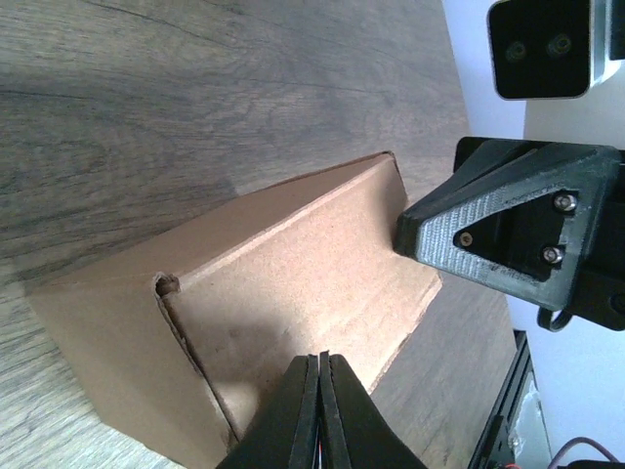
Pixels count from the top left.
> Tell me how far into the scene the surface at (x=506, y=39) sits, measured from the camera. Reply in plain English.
From where the picture was taken, the surface at (x=506, y=39) is about 157 millimetres away.
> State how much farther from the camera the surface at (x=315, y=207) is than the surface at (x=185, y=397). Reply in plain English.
Taking the surface at (x=185, y=397) as the reference, the surface at (x=315, y=207) is farther away by 27 millimetres.
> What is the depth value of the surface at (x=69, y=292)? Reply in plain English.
From the viewpoint of this photo, the surface at (x=69, y=292) is 113 millimetres away.
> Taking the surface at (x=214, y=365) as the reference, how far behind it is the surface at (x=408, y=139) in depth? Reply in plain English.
Taking the surface at (x=214, y=365) as the reference, the surface at (x=408, y=139) is farther away by 326 millimetres.
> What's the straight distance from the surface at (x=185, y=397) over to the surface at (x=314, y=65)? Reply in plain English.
Taking depth into account, the surface at (x=185, y=397) and the surface at (x=314, y=65) are 270 millimetres apart.
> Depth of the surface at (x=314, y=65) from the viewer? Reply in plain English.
From the lens, the surface at (x=314, y=65) is about 296 millimetres away.
